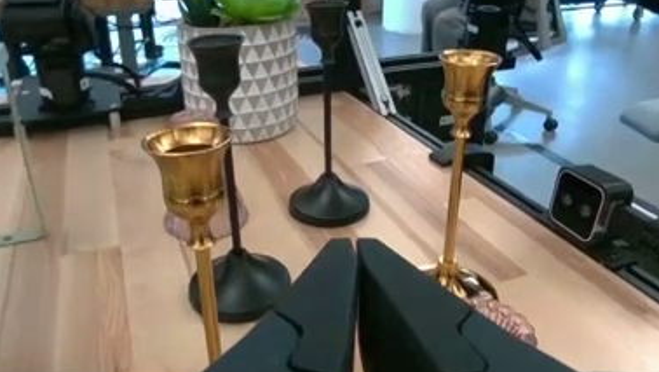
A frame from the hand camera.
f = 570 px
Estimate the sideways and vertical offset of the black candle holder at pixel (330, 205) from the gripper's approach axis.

Right: 0.9 centimetres, down: 13.1 centimetres

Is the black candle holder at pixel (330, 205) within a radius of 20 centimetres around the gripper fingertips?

No

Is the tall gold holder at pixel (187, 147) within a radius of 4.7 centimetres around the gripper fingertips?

No

